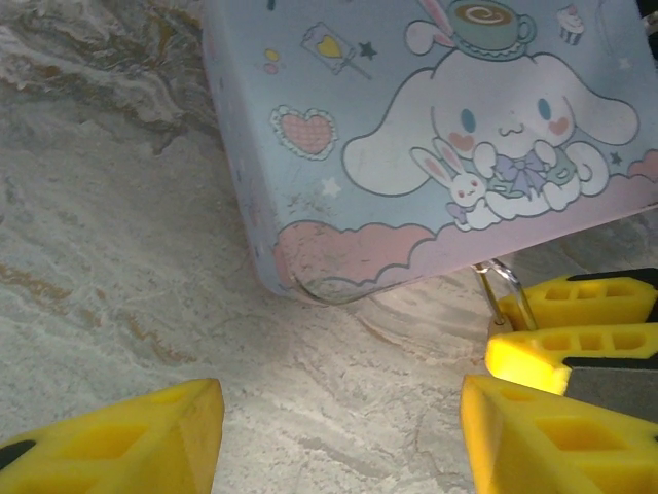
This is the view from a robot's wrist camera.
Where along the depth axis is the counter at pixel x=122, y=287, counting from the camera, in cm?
About 16.2 cm.
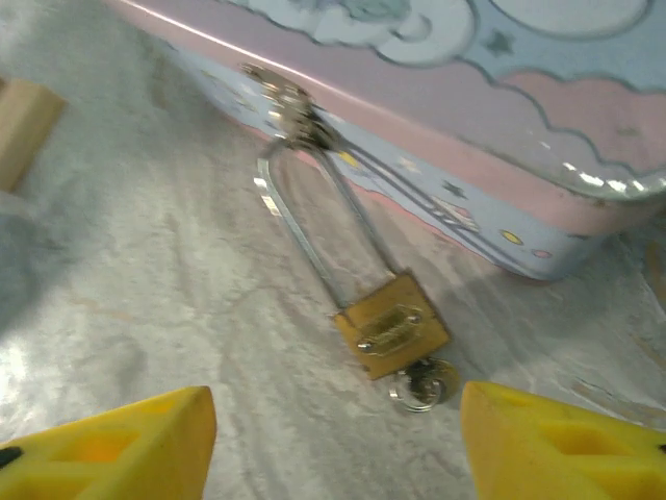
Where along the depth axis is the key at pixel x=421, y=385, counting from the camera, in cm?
About 13.2 cm.
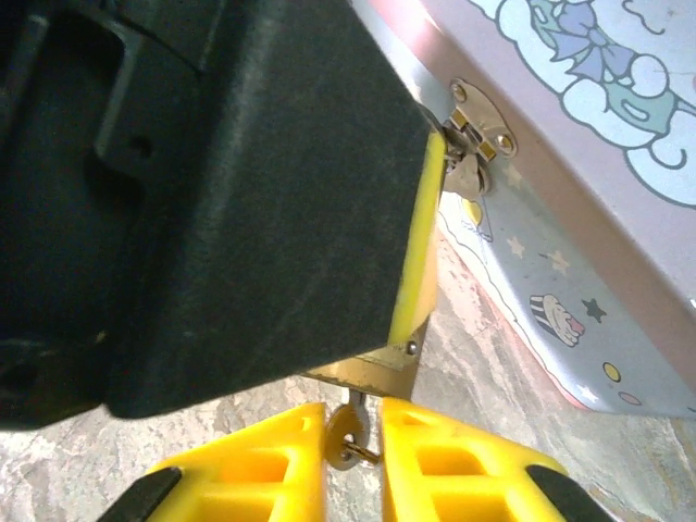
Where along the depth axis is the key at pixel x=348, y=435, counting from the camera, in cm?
About 9.5 cm.
